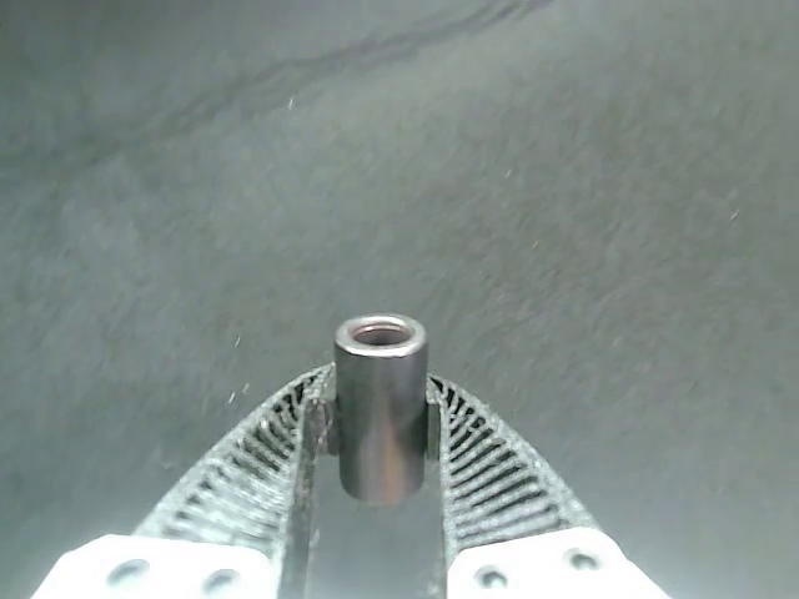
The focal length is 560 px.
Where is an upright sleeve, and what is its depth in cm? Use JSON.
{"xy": [381, 376], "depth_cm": 11.3}
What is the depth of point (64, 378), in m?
0.19
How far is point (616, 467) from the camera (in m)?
0.22
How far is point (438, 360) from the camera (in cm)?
22.0
